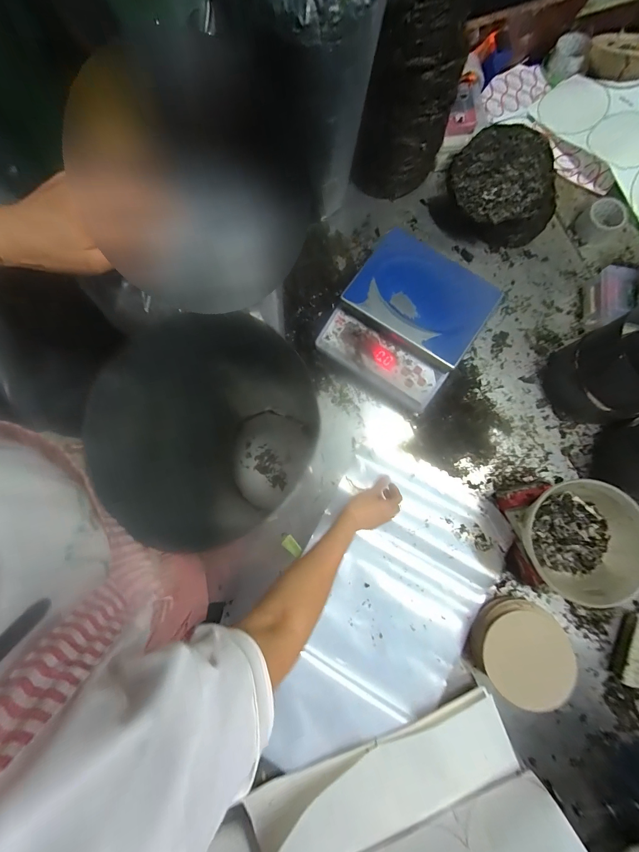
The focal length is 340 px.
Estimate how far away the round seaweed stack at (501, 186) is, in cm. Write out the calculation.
Opposite edges: (500, 123), (501, 247)
Real size ≈ 29.4 cm
Size in pixels = √((501 - 500)² + (247 - 123)²) = 124 px
Depth = focal length · real size / size in pixels = 340 · 29.4 / 124 = 80.6 cm
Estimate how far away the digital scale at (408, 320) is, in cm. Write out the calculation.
Opposite edges: (447, 257), (363, 380)
Real size ≈ 32.2 cm
Size in pixels = √((447 - 363)² + (380 - 257)²) = 149 px
Depth = focal length · real size / size in pixels = 340 · 32.2 / 149 = 73.5 cm
